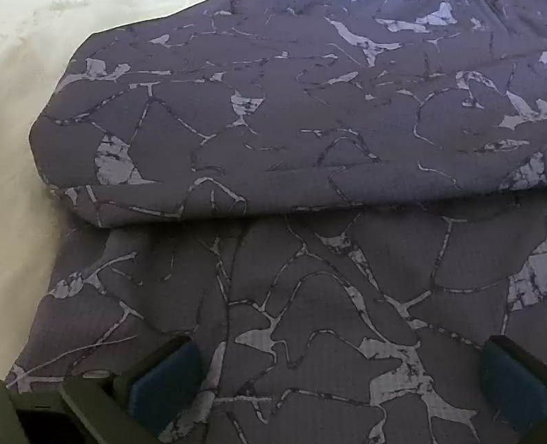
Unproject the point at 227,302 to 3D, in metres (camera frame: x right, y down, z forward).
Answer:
(-0.014, 0.023, 0.149)

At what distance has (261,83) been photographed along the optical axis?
0.733 ft

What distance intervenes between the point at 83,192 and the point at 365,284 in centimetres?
10.8

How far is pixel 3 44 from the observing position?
0.34 meters

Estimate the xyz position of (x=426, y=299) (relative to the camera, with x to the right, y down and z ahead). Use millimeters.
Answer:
(42, 22, 136)

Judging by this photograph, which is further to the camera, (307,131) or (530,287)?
(307,131)

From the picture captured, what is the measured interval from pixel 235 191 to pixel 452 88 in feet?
0.38

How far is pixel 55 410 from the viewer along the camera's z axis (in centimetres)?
8.7

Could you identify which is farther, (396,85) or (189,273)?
(396,85)

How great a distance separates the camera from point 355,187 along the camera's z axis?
163 mm

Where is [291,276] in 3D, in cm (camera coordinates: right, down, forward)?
(0.5, 1.6, 15.1)

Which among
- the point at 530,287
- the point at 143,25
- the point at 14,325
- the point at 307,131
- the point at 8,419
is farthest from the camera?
the point at 143,25

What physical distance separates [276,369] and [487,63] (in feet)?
0.62

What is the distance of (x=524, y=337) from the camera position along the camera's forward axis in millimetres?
118

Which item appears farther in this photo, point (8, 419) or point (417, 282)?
point (417, 282)

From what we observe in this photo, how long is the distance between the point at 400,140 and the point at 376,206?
1.44 inches

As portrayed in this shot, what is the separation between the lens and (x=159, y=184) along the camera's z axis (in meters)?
0.17

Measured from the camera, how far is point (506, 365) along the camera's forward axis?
0.11 meters

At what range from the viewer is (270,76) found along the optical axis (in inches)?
9.00

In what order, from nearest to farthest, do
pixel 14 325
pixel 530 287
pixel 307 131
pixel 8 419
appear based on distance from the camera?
pixel 8 419 → pixel 530 287 → pixel 14 325 → pixel 307 131

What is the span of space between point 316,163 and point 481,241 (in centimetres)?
6.2

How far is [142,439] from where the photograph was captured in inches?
2.99
